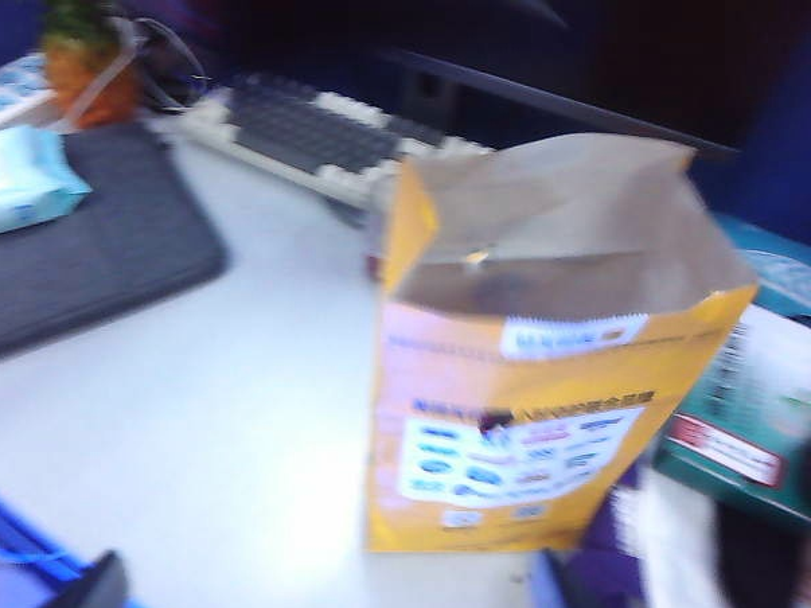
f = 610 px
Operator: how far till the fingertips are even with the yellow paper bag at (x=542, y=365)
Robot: 0.141 m
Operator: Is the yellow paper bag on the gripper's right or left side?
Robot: right
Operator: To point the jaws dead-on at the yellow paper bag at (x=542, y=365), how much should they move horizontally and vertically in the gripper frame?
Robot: 0.068 m to the right, 0.063 m down
